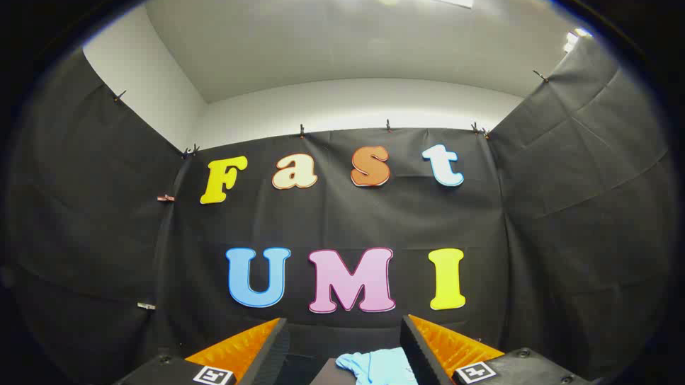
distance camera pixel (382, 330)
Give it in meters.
0.746
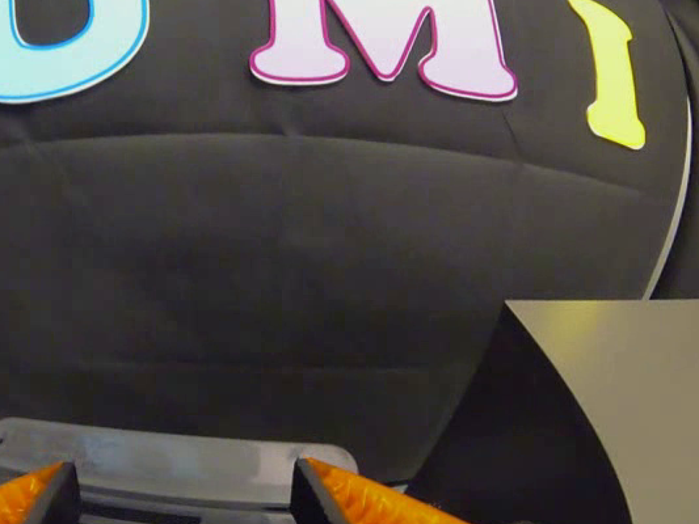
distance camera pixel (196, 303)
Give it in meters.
0.547
